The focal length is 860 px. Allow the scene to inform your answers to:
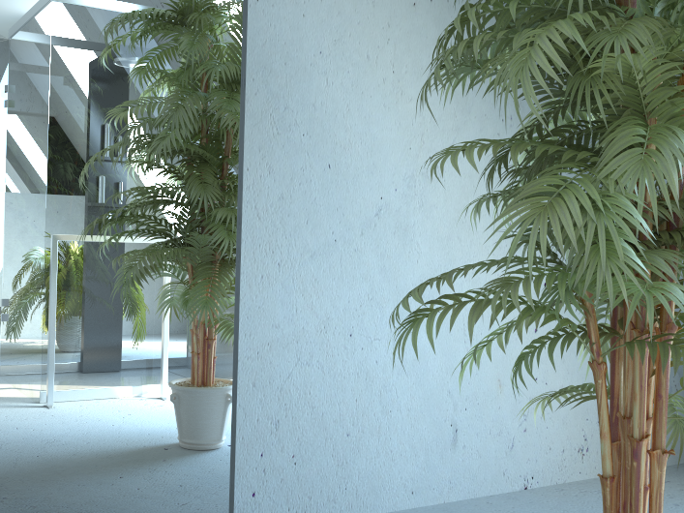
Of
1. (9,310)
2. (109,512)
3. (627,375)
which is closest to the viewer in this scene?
(627,375)

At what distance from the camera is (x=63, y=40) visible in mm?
2161

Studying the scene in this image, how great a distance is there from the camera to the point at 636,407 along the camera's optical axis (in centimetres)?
171

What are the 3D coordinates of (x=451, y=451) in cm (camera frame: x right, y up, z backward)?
(36, -65, -287)

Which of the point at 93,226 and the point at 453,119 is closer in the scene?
the point at 93,226

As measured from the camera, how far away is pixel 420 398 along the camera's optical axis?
2797 mm

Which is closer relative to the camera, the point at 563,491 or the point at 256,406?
the point at 256,406

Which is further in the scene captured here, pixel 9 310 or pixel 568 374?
pixel 568 374

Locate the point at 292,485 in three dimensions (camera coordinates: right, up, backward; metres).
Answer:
(-0.15, -0.68, -2.54)

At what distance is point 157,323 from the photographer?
7.61ft

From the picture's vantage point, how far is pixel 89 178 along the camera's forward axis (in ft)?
7.24

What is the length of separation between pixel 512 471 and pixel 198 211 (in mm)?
1473

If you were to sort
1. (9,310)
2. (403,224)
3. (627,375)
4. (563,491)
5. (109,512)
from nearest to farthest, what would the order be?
(627,375) < (9,310) < (109,512) < (403,224) < (563,491)

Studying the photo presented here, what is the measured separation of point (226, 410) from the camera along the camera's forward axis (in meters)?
2.44

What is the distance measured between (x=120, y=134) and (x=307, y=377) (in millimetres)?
893

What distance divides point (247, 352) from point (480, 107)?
1165 millimetres

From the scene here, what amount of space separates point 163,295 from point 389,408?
843 mm

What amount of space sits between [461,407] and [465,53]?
4.82ft

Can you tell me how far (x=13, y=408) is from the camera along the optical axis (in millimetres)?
2116

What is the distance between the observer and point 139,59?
227cm

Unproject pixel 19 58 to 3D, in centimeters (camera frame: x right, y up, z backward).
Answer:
(-80, 49, -210)

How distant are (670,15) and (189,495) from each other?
1.70 metres

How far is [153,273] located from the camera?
7.57ft
